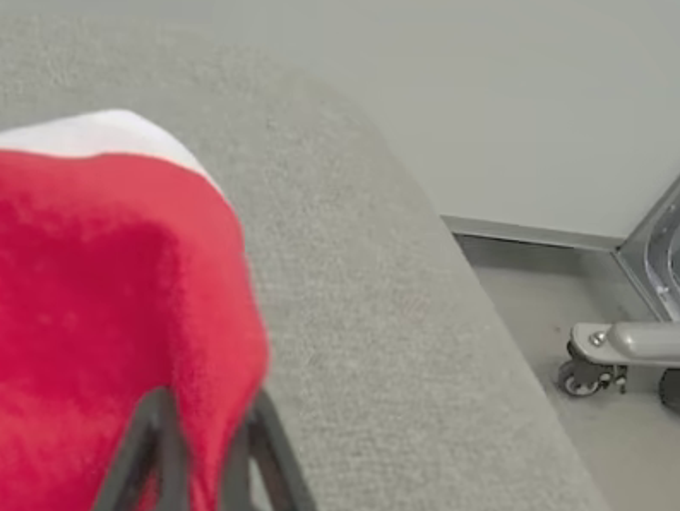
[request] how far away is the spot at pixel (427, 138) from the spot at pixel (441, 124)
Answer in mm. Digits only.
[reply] 17
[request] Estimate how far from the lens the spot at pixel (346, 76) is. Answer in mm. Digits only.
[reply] 712
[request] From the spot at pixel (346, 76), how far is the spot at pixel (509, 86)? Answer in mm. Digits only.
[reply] 150
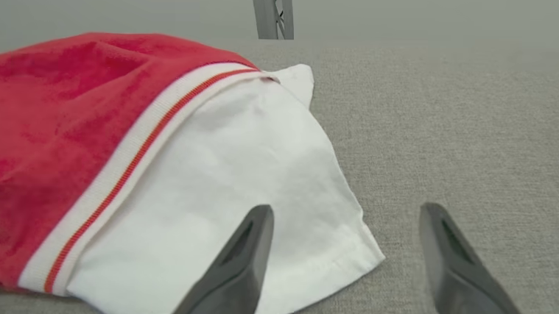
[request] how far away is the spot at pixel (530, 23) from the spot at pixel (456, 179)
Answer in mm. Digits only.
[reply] 584
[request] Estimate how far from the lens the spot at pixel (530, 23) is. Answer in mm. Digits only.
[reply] 592
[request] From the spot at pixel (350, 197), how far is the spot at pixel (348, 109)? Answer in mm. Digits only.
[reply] 116
